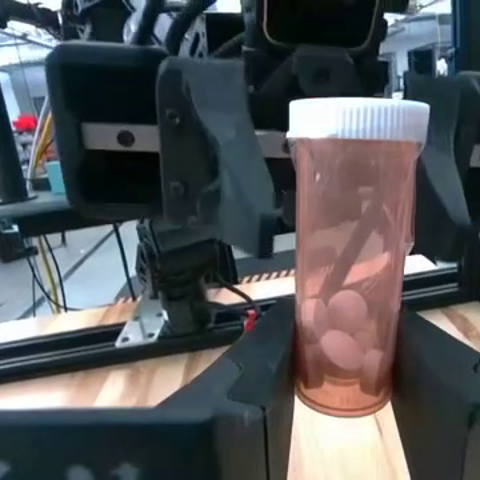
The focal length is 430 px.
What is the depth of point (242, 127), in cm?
12.7
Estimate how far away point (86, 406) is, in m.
0.433
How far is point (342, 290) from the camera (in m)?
0.083
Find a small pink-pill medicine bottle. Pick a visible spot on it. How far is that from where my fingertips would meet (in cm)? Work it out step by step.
Where the fingertips would meet: pixel (341, 319), depth ~ 11.0 cm
Small pink-pill medicine bottle: pixel (355, 135), depth ~ 7.6 cm
Forward = object depth - fingertip depth = 7.6 - 11.0 = -3.4 cm
Right of the fingertips ~ -0.1 cm
Down from the fingertips ~ -3.8 cm
Total distance = sqrt(forward**2 + right**2 + down**2) = sqrt((-3.4)**2 + (-0.1)**2 + (-3.8)**2) = 5.1 cm
